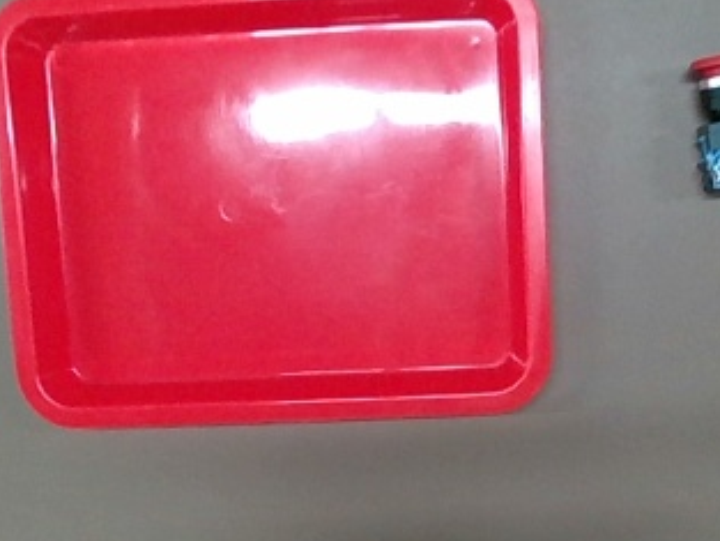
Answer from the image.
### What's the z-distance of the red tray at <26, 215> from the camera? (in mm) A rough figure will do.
I'd say 569 millimeters.

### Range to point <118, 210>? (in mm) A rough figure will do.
Looks like 585 millimeters.

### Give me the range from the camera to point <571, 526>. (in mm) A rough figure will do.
Roughly 553 millimeters.

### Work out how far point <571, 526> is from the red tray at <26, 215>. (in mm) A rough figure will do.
Close to 392 millimeters.

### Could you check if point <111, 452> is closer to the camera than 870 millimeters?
yes

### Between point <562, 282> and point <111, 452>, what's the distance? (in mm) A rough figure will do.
approx 312 millimeters

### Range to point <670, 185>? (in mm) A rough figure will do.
That's 538 millimeters.

